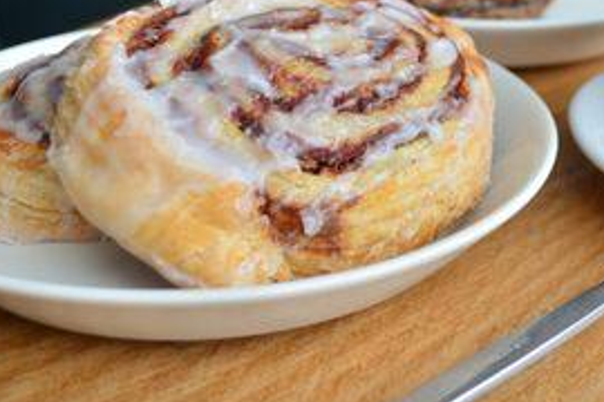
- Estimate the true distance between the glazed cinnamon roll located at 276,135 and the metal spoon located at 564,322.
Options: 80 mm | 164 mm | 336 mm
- 80 mm
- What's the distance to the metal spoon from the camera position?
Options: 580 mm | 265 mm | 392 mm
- 392 mm
